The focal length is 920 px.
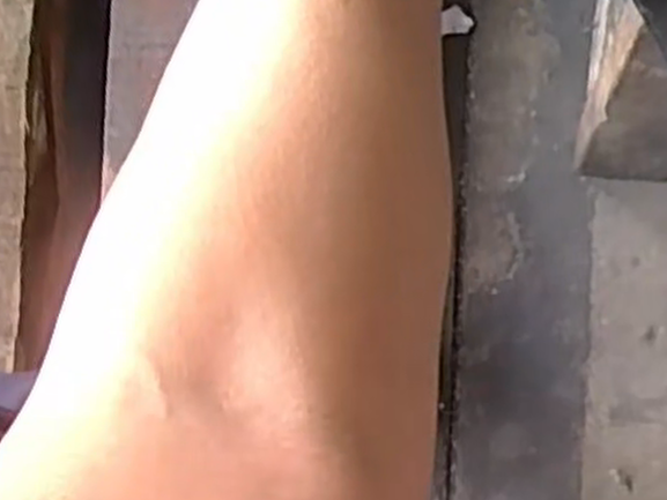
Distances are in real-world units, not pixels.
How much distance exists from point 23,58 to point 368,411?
45.2cm

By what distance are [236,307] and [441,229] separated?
66mm

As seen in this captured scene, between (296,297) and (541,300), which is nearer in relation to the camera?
(296,297)

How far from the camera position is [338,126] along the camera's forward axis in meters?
0.194

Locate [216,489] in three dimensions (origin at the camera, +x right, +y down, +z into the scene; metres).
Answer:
(-0.020, 0.041, 0.153)

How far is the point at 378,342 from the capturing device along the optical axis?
0.182 meters

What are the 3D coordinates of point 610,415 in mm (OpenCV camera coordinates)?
(188, 114, 639)

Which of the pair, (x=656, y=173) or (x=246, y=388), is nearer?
(x=246, y=388)

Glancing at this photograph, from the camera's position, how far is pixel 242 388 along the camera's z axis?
0.553 feet

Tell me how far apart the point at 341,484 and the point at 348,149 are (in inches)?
2.70

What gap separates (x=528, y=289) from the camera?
650 mm

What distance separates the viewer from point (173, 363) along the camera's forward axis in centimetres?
16.7

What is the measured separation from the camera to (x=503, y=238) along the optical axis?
2.149ft

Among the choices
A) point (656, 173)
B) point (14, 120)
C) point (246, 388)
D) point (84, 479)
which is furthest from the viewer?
point (656, 173)

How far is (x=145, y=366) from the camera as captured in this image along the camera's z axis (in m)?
0.167

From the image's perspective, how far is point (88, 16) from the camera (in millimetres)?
597

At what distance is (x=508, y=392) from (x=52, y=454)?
1.724 ft

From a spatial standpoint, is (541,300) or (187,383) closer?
(187,383)

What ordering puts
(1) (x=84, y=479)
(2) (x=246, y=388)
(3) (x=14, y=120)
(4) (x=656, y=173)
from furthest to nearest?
(4) (x=656, y=173) → (3) (x=14, y=120) → (2) (x=246, y=388) → (1) (x=84, y=479)

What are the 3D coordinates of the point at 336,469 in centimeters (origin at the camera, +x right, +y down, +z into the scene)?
(0.1, 4.0, 16.7)

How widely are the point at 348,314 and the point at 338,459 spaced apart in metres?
0.028

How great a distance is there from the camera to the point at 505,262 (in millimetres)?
654

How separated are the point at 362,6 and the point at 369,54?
0.013 meters
